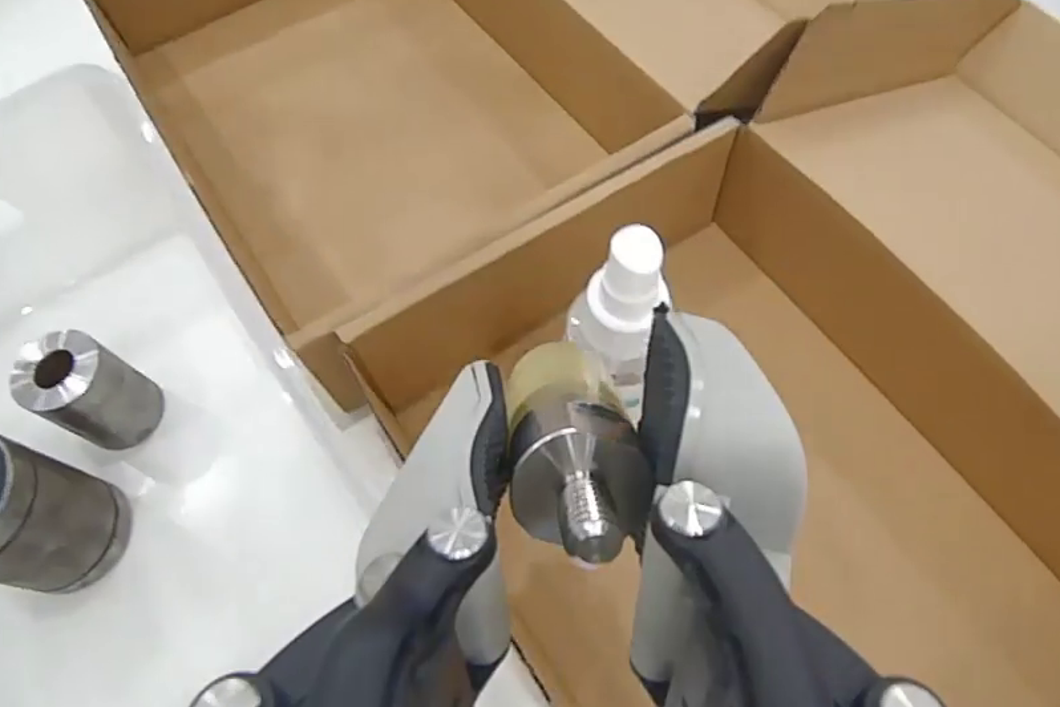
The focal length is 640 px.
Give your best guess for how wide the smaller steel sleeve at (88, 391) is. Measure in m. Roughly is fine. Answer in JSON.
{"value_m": 0.04}
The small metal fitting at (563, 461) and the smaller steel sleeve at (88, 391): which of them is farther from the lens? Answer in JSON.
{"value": "smaller steel sleeve"}
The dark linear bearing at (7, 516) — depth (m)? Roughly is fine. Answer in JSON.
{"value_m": 0.21}
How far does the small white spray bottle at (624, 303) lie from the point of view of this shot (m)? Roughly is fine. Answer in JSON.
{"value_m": 0.19}
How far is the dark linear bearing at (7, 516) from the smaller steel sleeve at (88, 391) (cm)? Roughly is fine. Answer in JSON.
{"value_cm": 6}
